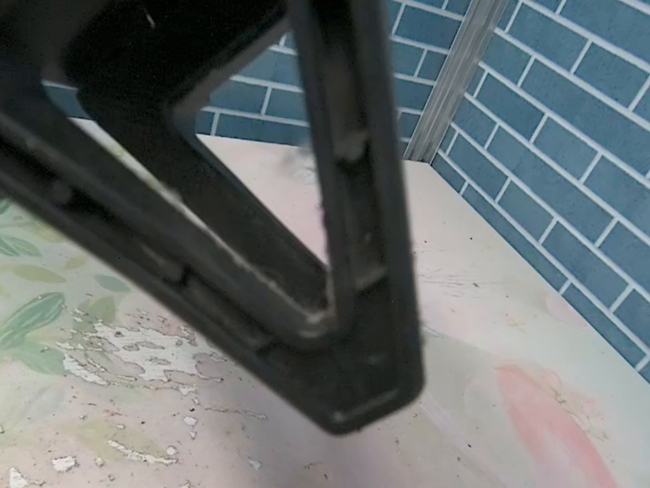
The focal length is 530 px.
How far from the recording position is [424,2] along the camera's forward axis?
0.767 meters

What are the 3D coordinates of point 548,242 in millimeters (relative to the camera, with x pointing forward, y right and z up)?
(715, 279, -5)

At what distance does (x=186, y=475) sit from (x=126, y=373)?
0.267 feet

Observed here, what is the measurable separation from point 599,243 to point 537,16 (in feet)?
0.931

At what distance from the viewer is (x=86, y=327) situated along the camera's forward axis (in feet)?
1.144

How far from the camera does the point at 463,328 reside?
20.73 inches

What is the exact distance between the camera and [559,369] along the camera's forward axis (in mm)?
530

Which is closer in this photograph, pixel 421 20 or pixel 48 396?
pixel 48 396

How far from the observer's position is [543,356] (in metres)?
0.541

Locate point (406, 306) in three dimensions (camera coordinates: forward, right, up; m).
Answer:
(0.074, 0.011, -0.009)

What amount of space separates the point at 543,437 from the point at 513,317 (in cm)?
15.9

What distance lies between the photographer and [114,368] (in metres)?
0.329

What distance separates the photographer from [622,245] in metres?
0.642

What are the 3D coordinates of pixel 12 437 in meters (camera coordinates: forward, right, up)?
(0.265, -0.173, -0.099)

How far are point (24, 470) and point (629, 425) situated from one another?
0.503 meters

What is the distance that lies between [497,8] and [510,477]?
60.9cm

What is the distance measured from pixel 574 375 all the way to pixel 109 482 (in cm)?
44.8

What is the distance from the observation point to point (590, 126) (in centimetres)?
68.6

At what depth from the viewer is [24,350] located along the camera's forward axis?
314mm
